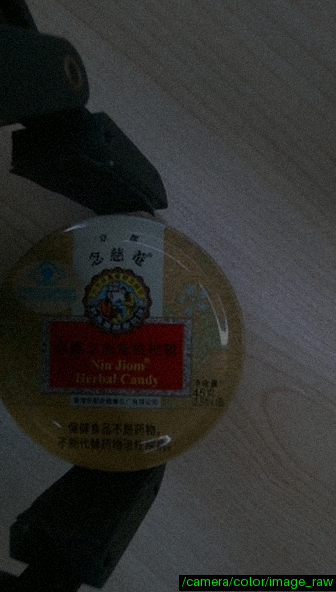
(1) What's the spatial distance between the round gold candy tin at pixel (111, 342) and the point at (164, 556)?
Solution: A string stretched from the round gold candy tin at pixel (111, 342) to the point at (164, 556) would measure 3.5 in.
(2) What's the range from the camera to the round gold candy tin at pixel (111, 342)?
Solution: The camera is separated from the round gold candy tin at pixel (111, 342) by 3.2 in.
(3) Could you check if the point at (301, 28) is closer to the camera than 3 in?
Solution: No.
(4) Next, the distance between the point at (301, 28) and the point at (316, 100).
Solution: The Euclidean distance from the point at (301, 28) to the point at (316, 100) measures 1.0 in.
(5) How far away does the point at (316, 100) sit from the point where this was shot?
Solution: Seen from the camera, the point at (316, 100) lies at a depth of 4.2 in.
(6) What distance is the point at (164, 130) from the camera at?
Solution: Measured from the camera, the point at (164, 130) is 4.2 in away.
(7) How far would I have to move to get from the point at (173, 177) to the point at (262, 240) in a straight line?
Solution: Measured point to point, the point at (173, 177) and the point at (262, 240) are 1.5 in apart.
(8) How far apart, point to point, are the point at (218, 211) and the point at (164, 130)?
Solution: In the real scene, the point at (218, 211) and the point at (164, 130) are separated by 1.4 in, point to point.
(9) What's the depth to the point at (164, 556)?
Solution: Looking through the camera, the point at (164, 556) is about 4.3 in away.
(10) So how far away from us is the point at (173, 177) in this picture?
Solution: From the viewpoint of this photo, the point at (173, 177) is 4.2 in away.
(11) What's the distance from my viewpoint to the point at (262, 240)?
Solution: The z-distance from the camera to the point at (262, 240) is 4.3 in.
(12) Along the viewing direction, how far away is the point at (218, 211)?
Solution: As far as I can tell, the point at (218, 211) is 4.3 in from the camera.
